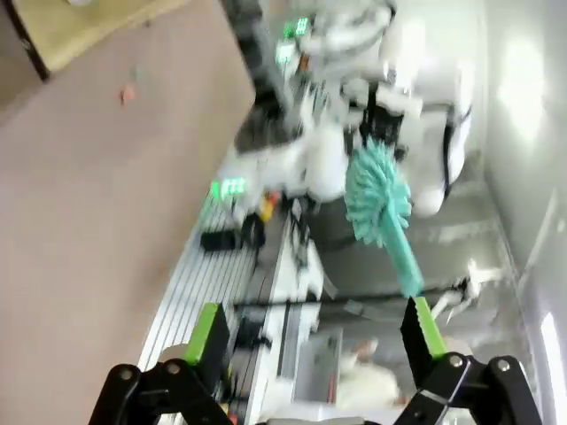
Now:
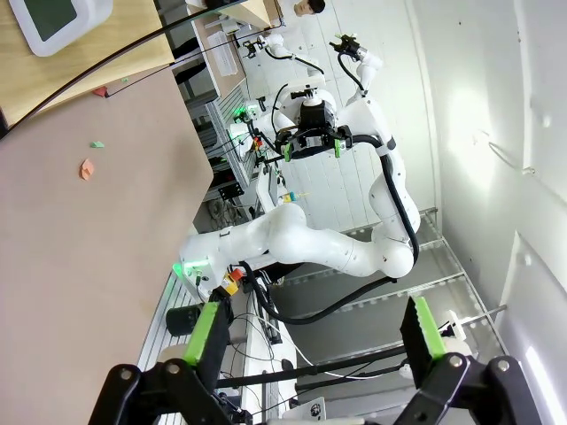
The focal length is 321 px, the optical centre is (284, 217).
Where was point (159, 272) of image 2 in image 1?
[198, 190]
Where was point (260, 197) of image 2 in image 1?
[303, 119]
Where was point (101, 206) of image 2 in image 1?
[142, 130]
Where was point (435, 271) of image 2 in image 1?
[470, 217]
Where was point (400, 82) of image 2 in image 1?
[456, 22]
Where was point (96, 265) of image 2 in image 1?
[135, 186]
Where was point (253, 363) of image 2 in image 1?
[280, 286]
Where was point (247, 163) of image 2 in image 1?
[292, 85]
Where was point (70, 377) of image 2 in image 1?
[104, 293]
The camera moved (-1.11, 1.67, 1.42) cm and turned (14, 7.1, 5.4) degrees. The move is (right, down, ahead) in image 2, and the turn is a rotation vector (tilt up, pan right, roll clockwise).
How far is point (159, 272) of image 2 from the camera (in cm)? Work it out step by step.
In image 1: (198, 190)
Lens distortion: too large to triangulate
Estimated depth ~ 59.6 cm
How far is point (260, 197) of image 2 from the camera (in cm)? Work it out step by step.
In image 1: (303, 119)
Lens distortion: small
Corrected for the turn = (303, 119) rotated by (-14, -7.1, -5.4) degrees = (258, 201)
Disparity in y = 201 - 197 = 4 px, too small to triangulate
Estimated depth ~ 210.6 cm
